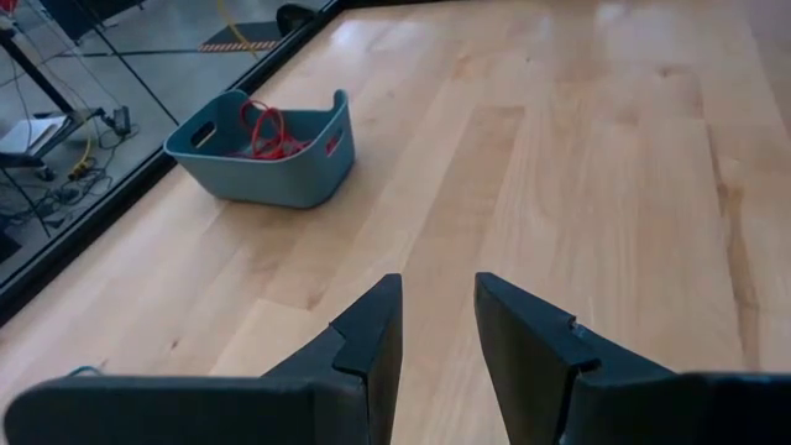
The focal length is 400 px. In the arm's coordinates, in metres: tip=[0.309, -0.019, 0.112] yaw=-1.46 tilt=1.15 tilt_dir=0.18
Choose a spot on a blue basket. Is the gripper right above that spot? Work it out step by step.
Blue basket: at (294, 181)
Going straight down, the gripper lands at: (458, 442)
Gap right in the picture ≈ -0.106 m
Gap up in the picture ≈ 0.178 m
Picture right, in the arm's axes = (cos(yaw), sin(yaw)) = (cos(-1.46), sin(-1.46)) = (0.111, -0.994)
Picture up, in the arm's axes = (-sin(yaw), cos(yaw)) = (0.994, 0.111)
Move = gap right × picture right + gap up × picture up = -0.106 × (0.111, -0.994) + 0.178 × (0.994, 0.111) = (0.165, 0.125) m
New position = tip + move = (0.309, -0.019) + (0.165, 0.125) = (0.474, 0.106) m
Length of the move = √(0.165² + 0.125²) = 0.207 m
Lined up (within 0.02 m)? 0.207 ≥ 0.02, so no
